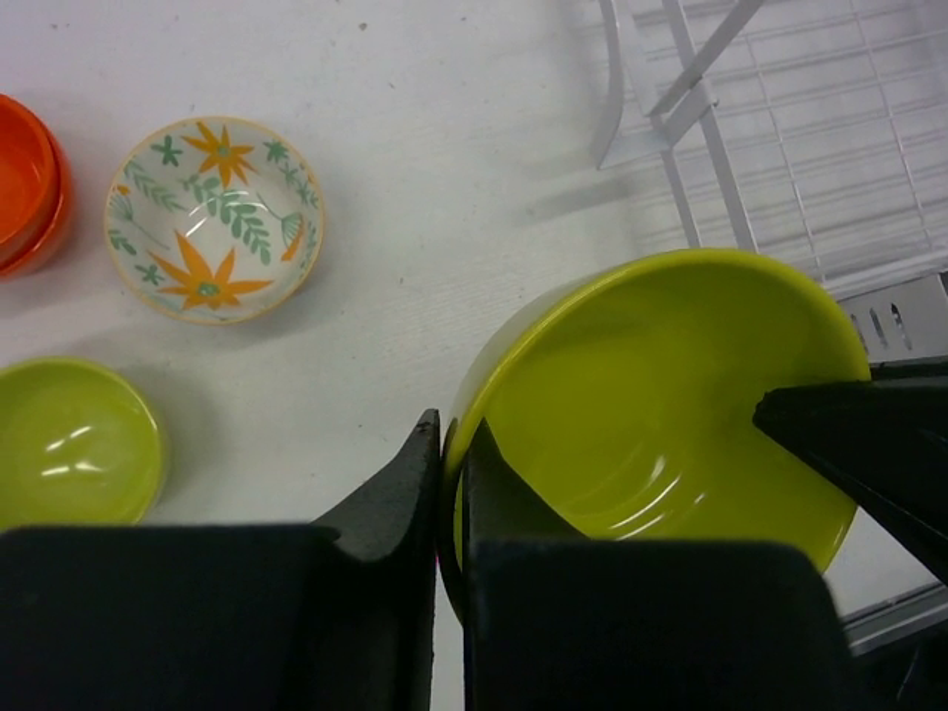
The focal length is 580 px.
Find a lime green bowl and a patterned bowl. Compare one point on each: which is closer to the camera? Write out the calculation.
Lime green bowl: at (80, 436), depth ≈ 33.2 cm
Patterned bowl: at (215, 203), depth ≈ 36.6 cm
Depths: 33.2 < 36.6
Closer: lime green bowl
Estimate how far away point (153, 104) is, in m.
0.379
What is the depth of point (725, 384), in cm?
17.5
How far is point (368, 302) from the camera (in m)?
0.384
